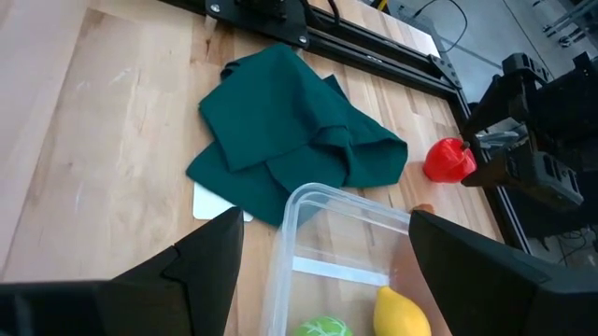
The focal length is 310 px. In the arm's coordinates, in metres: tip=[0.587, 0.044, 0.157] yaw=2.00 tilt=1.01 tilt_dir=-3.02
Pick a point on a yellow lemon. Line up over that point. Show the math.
Yellow lemon: pixel (399, 317)
Where the gripper would land: (222, 297)
Offset right in the picture ≈ 0.135 m
Offset up in the picture ≈ -0.009 m
Picture right, in the arm's axes = (cos(yaw), sin(yaw)) = (cos(2.00), sin(2.00)) = (-0.416, 0.909)
Picture up, in the arm's axes = (-sin(yaw), cos(yaw)) = (-0.909, -0.416)
Move = offset right * picture right + offset up * picture up = 0.135 * (-0.416, 0.909) + (-0.009) * (-0.909, -0.416) = (-0.048, 0.126) m
New position = tip + move = (0.587, 0.044) + (-0.048, 0.126) = (0.539, 0.170) m
Length of the move = sqrt((-0.048)^2 + 0.126^2) = 0.135 m
Lined up already (within 0.02 m)? 0.135 >= 0.02, so no
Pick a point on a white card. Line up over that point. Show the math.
White card: pixel (210, 204)
Where the gripper would land: (222, 297)
Offset right in the picture ≈ -0.021 m
Offset up in the picture ≈ 0.068 m
Picture right, in the arm's axes = (cos(yaw), sin(yaw)) = (cos(2.00), sin(2.00)) = (-0.416, 0.909)
Picture up, in the arm's axes = (-sin(yaw), cos(yaw)) = (-0.909, -0.416)
Move = offset right * picture right + offset up * picture up = -0.021 * (-0.416, 0.909) + 0.068 * (-0.909, -0.416) = (-0.053, -0.047) m
New position = tip + move = (0.587, 0.044) + (-0.053, -0.047) = (0.534, -0.003) m
Length of the move = sqrt((-0.053)^2 + (-0.047)^2) = 0.071 m
Lined up already (within 0.02 m)? 0.071 >= 0.02, so no
